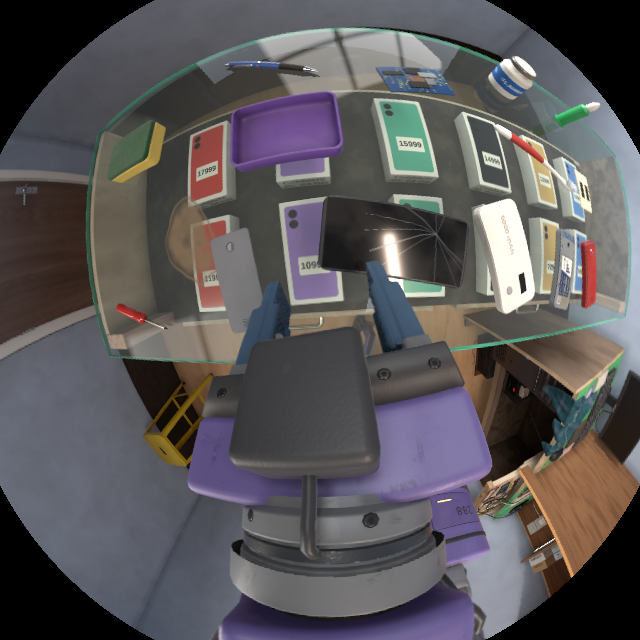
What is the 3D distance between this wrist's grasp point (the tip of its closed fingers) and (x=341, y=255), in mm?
54

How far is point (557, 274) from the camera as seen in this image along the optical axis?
0.543 feet

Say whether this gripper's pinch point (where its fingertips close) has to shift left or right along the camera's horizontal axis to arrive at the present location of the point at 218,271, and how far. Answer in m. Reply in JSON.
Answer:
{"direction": "left", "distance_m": 0.114}

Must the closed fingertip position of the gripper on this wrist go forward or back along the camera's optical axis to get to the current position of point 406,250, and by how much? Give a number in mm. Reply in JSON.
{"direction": "forward", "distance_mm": 30}

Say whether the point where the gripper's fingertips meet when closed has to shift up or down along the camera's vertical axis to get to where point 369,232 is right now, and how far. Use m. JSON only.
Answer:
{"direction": "up", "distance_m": 0.056}

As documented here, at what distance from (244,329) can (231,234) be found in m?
0.104

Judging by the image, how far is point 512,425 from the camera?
110.5 centimetres

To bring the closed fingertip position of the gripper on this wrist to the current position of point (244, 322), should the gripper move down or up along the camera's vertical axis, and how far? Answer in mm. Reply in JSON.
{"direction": "down", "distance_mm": 27}

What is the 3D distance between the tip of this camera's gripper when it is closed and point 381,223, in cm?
8.7

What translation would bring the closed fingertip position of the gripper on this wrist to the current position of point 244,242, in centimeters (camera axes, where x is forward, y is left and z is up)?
(4.6, 8.1, 5.5)

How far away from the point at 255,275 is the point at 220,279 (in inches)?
1.66

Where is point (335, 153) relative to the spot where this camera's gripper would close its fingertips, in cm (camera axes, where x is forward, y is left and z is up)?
(0.5, -1.0, 13.2)

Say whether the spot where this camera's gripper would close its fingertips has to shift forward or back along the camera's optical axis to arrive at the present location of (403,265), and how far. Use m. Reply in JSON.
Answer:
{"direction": "forward", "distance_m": 0.035}

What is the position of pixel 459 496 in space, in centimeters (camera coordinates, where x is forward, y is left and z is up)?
(30.4, -31.8, -40.2)

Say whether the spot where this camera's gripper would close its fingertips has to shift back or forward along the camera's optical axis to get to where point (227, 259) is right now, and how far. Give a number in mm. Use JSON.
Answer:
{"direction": "forward", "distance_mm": 52}

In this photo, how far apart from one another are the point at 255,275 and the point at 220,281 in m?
0.042

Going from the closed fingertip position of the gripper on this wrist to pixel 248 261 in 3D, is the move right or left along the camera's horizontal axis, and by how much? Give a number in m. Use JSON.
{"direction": "left", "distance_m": 0.077}

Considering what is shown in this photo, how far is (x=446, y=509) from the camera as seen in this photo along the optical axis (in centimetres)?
27.5

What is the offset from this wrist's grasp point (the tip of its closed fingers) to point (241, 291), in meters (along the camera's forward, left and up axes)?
(0.061, 0.087, 0.006)

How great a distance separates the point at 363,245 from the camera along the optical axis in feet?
0.621
